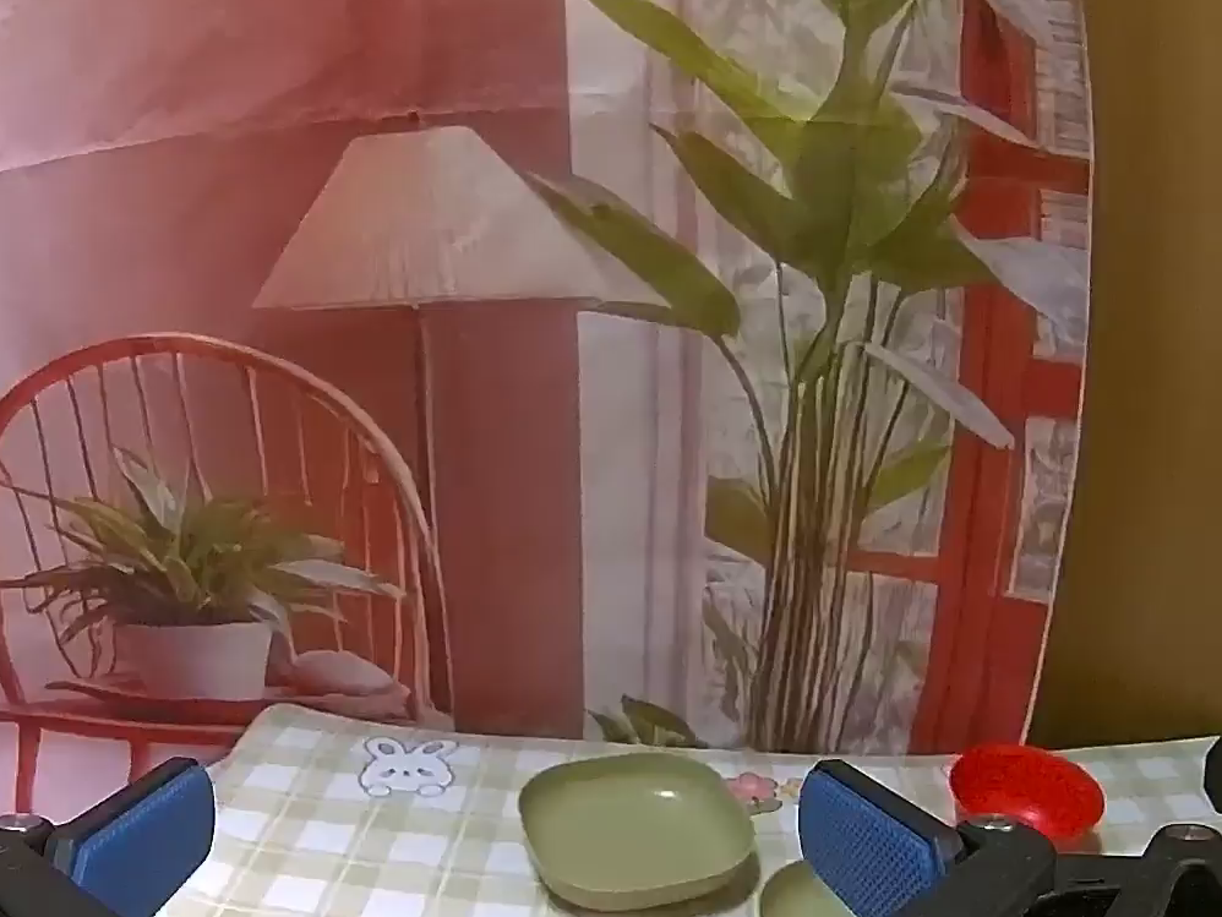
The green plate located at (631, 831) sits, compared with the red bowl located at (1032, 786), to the left in the photo.
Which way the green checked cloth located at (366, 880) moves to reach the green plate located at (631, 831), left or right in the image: right.
